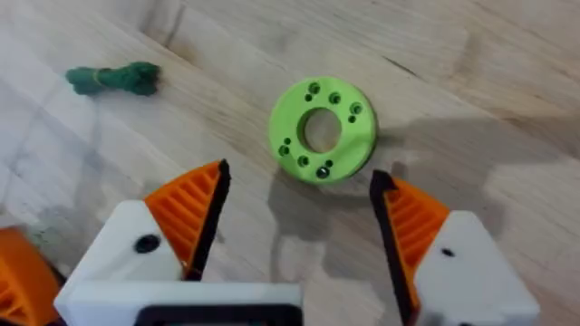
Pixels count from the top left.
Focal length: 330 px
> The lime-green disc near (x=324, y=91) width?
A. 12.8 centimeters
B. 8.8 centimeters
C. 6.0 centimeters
B.
